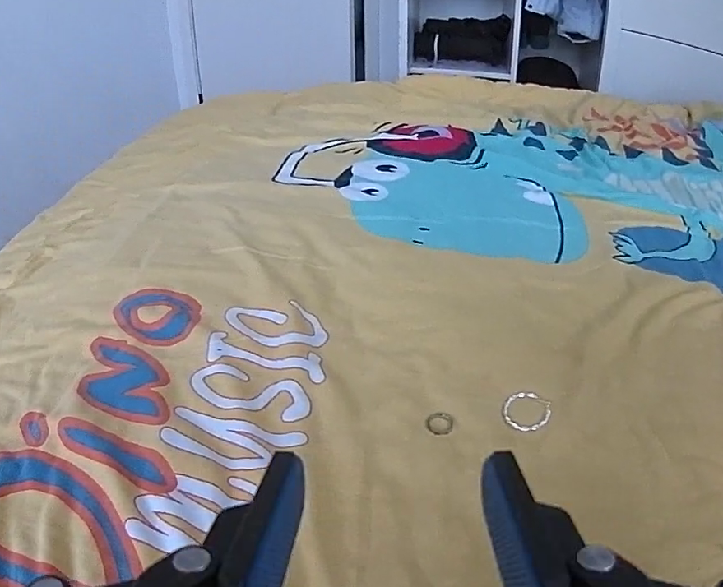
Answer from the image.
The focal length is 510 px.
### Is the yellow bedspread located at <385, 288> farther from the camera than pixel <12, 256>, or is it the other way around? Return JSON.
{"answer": "pixel <12, 256>"}

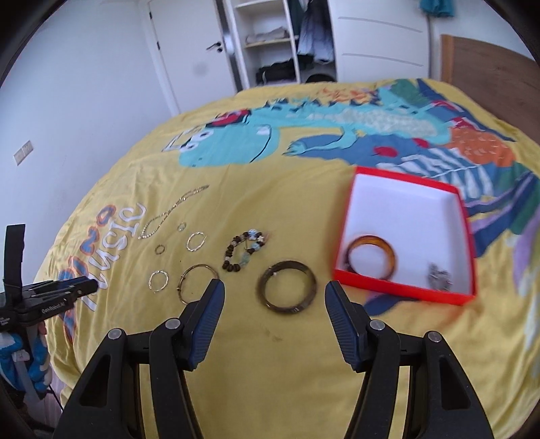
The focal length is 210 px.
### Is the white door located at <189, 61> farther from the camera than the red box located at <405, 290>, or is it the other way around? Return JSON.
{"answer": "white door"}

